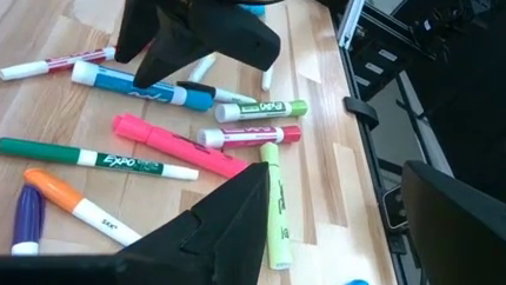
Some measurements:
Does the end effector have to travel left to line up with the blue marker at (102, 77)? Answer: Yep.
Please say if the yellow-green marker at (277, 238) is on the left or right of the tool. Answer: Left.
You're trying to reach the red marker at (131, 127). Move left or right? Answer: Left.
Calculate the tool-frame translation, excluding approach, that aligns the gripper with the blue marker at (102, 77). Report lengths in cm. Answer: 17.7 cm to the left, 2.3 cm down.
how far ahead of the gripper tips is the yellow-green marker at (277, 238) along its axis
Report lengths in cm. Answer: Roughly 16.6 cm.
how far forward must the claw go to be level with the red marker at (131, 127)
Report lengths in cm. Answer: Roughly 18.3 cm.
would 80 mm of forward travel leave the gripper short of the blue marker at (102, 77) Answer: Yep.
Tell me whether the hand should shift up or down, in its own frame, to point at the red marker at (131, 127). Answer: Down.
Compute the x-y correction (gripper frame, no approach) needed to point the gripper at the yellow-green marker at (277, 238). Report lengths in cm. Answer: 3.4 cm to the left, 15.0 cm down.
